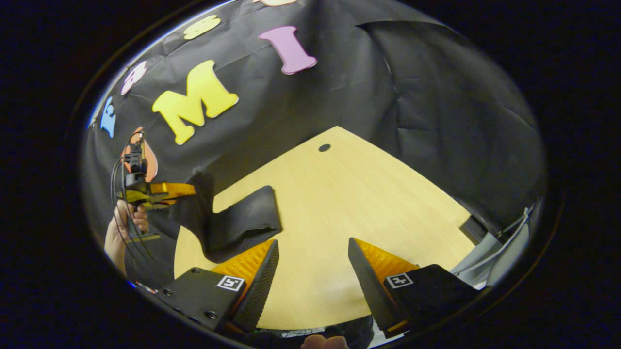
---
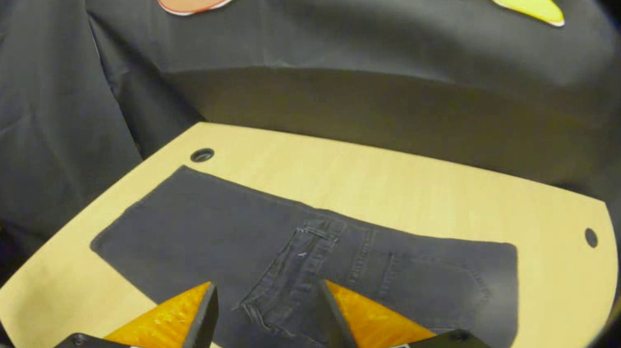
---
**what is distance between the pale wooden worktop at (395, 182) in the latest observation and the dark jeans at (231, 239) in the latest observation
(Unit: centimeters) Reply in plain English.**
In the real scene, the pale wooden worktop at (395, 182) in the latest observation and the dark jeans at (231, 239) in the latest observation are separated by 28.4 cm, point to point.

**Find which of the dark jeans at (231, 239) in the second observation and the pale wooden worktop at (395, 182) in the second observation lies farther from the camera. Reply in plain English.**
When the dark jeans at (231, 239) in the second observation and the pale wooden worktop at (395, 182) in the second observation are compared by camera distance, the farther is the pale wooden worktop.

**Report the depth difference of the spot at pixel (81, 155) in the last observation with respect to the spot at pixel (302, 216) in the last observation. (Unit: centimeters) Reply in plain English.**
Along the optical axis, the spot at pixel (81, 155) in the last observation is offset behind the spot at pixel (302, 216) in the last observation by 19.8 cm.

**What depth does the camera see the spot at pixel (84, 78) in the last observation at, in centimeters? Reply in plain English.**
The distance from the camera to the spot at pixel (84, 78) in the last observation is 49.6 cm.

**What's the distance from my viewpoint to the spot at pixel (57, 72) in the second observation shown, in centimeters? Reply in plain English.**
The camera is separated from the spot at pixel (57, 72) in the second observation shown by 41.5 cm.

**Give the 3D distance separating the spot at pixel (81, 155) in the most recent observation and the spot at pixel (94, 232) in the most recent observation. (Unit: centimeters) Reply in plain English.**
Between the spot at pixel (81, 155) in the most recent observation and the spot at pixel (94, 232) in the most recent observation, the distance is 39.9 cm.

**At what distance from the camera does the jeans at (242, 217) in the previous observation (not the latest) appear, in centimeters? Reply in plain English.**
The distance between the lens and the jeans at (242, 217) in the previous observation (not the latest) is 45.9 cm.

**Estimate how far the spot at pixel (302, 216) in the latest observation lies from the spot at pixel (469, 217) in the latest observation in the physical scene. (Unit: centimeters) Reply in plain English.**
The 3D distance between the spot at pixel (469, 217) in the latest observation and the spot at pixel (302, 216) in the latest observation comes to 26.6 cm.

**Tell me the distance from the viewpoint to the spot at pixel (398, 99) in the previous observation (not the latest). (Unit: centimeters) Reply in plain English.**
The spot at pixel (398, 99) in the previous observation (not the latest) is at a depth of 64.4 cm.

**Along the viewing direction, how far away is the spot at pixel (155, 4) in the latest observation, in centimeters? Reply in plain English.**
The camera sees the spot at pixel (155, 4) in the latest observation at a depth of 43.0 cm.

